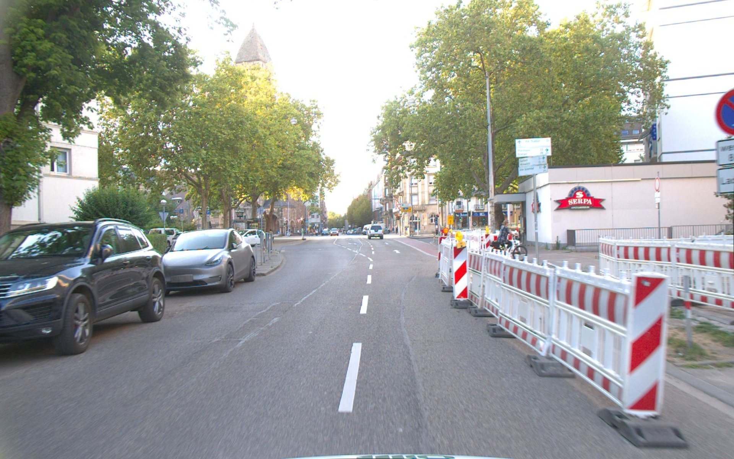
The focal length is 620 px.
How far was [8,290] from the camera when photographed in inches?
284

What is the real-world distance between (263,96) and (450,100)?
29.0 metres

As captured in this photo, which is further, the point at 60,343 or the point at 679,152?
the point at 679,152

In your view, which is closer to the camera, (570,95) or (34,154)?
(34,154)

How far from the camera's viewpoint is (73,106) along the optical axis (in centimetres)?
1597

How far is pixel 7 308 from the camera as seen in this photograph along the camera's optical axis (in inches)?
281

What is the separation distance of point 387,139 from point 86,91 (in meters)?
35.2

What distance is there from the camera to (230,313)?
39.1ft

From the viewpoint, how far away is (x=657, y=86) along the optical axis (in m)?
45.8

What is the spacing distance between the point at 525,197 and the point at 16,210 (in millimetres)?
34496

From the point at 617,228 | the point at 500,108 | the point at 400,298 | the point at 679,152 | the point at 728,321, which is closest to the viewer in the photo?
the point at 728,321

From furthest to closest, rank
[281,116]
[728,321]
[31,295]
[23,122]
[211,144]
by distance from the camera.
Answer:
[281,116]
[211,144]
[23,122]
[728,321]
[31,295]

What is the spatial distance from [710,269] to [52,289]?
9.86 metres

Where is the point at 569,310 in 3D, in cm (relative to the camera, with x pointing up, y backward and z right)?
(-87, -665, 212)

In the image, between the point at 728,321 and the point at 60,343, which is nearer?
the point at 60,343

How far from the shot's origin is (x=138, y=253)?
10368 mm

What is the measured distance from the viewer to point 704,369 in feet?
22.8

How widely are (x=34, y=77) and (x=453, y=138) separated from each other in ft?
108

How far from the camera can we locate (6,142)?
14374 millimetres

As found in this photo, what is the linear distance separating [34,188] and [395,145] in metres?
34.2

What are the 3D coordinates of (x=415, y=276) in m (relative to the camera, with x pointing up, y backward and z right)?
(-1.55, -19.94, 1.38)

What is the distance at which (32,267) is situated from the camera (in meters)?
7.94

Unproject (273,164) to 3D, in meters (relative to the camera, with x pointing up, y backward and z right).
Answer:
(6.18, -65.42, -10.57)
